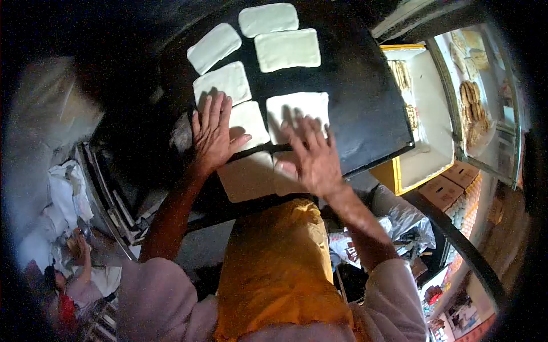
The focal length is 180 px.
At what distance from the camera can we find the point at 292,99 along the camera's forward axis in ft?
1.262

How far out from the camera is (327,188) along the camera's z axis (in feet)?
1.113

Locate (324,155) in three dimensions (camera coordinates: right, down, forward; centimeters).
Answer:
(11.1, -3.8, 34.1)

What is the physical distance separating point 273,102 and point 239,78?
10.8 cm

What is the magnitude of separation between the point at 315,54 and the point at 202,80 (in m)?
0.303

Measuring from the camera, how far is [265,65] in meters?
0.364

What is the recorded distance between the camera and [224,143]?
14.84 inches

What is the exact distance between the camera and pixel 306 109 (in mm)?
383

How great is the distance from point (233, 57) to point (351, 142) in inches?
14.70

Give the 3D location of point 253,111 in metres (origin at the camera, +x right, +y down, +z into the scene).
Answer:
(-0.039, -0.149, 0.402)

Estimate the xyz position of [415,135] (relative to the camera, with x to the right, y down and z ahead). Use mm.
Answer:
(822, -215, 715)

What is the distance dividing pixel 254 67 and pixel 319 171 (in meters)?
0.291

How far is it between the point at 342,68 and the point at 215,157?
38.2 cm

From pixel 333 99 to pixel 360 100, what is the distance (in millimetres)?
77

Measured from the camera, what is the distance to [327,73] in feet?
1.199

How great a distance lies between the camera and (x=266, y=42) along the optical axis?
345 mm

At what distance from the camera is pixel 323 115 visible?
1.249ft

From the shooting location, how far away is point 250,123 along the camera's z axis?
0.408 meters
